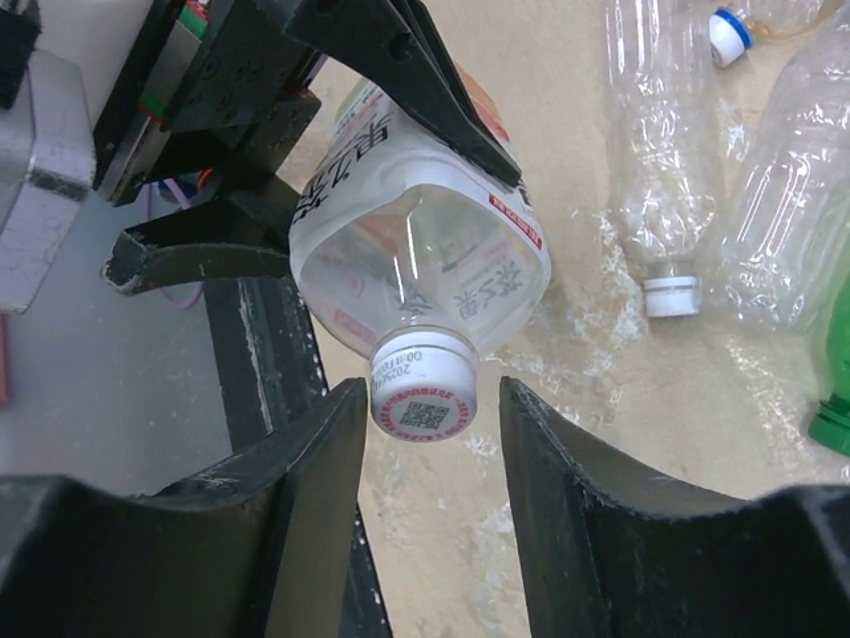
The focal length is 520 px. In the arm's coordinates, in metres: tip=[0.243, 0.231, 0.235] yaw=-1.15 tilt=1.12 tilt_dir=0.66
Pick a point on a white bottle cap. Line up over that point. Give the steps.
White bottle cap: pixel (731, 39)
Where the gripper would land: (430, 389)
Error right in the image ≈ 0.107 m
Error up in the image ≈ 0.216 m
Image right, in the arm's axes = (cos(yaw), sin(yaw)) = (cos(-1.15), sin(-1.15)) = (0.408, -0.913)
Image up, in the arm's axes = (-sin(yaw), cos(yaw)) = (0.913, 0.408)
Move = error right × image right + error up × image up = 0.107 × (0.408, -0.913) + 0.216 × (0.913, 0.408) = (0.241, -0.010) m
New position = tip + move = (0.243, 0.231) + (0.241, -0.010) = (0.484, 0.221) m
Length of the move = √(0.241² + (-0.010)²) = 0.241 m
Already lined up (within 0.02 m)? 0.241 ≥ 0.02, so no
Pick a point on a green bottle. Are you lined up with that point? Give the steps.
Green bottle: pixel (830, 425)
Where the gripper would land: (430, 389)
Error right in the image ≈ 0.131 m
Error up in the image ≈ -0.010 m
Image right, in the arm's axes = (cos(yaw), sin(yaw)) = (cos(-1.15), sin(-1.15)) = (0.408, -0.913)
Image up, in the arm's axes = (-sin(yaw), cos(yaw)) = (0.913, 0.408)
Move = error right × image right + error up × image up = 0.131 × (0.408, -0.913) + (-0.010) × (0.913, 0.408) = (0.044, -0.124) m
New position = tip + move = (0.243, 0.231) + (0.044, -0.124) = (0.287, 0.107) m
Length of the move = √(0.044² + (-0.124)²) = 0.132 m
Lined up (within 0.02 m)? 0.132 ≥ 0.02, so no
